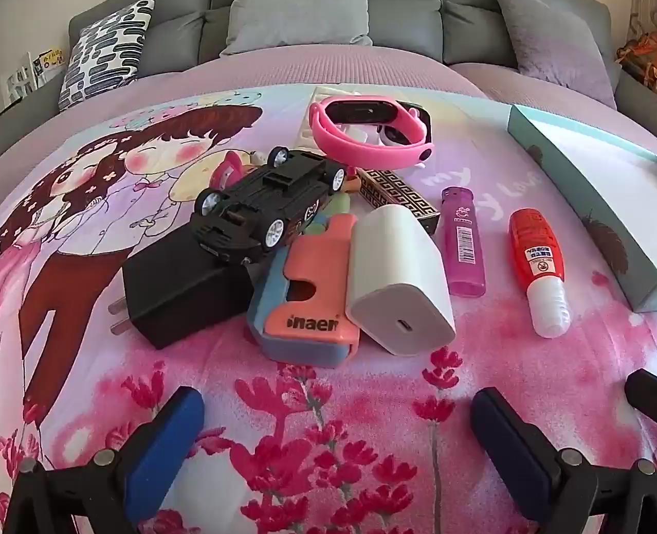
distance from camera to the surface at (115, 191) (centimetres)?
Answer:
21.3 centimetres
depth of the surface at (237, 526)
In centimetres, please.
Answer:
6.7 centimetres
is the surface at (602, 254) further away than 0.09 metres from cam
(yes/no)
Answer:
yes
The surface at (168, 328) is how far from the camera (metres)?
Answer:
0.112 metres
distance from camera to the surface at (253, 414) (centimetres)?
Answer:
9.6 centimetres
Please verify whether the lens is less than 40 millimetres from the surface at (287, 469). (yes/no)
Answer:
no
